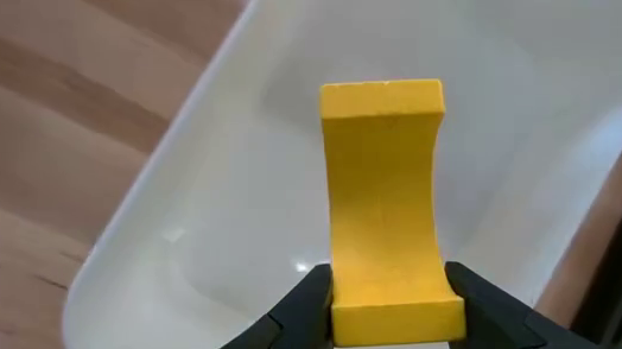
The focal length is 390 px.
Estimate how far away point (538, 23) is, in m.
0.177
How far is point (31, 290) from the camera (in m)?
0.156
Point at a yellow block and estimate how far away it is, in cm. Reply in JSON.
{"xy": [397, 304], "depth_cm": 8.1}
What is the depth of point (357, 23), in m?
0.176
